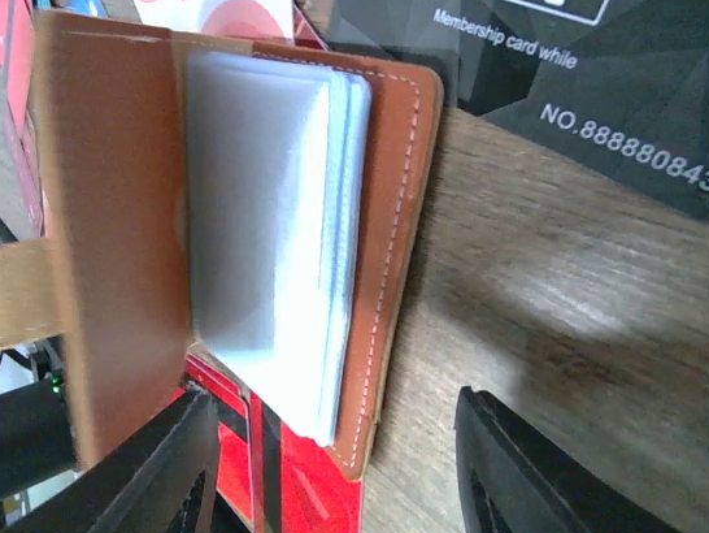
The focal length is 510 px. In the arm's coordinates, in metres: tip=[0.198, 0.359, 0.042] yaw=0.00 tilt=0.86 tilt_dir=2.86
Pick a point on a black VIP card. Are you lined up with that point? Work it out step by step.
Black VIP card: pixel (592, 39)
Where the gripper would land if it went straight down: (432, 371)
Error right in the picture ≈ 0.028 m
Error up in the picture ≈ 0.067 m
Picture right, in the arm's axes = (cos(yaw), sin(yaw)) = (cos(0.00), sin(0.00)) = (1.000, 0.000)
Picture up, in the arm's axes = (-sin(yaw), cos(yaw)) = (0.000, 1.000)
Move = error right × picture right + error up × picture up = 0.028 × (1.000, 0.000) + 0.067 × (0.000, 1.000) = (0.028, 0.067) m
New position = tip + move = (0.198, 0.359) + (0.028, 0.067) = (0.226, 0.426) m
Length of the move = √(0.028² + 0.067²) = 0.073 m
Lined up (within 0.02 m)? 0.073 ≥ 0.02, so no
